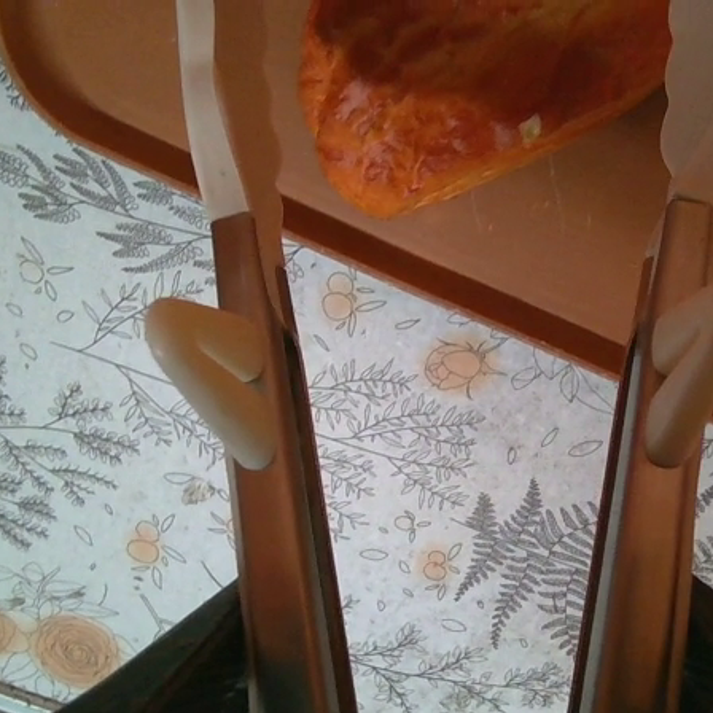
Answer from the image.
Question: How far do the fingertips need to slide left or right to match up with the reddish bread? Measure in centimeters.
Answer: 0.1cm to the right

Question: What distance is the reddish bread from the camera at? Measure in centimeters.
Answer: 14.6cm

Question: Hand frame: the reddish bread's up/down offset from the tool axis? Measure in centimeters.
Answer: 6.7cm up

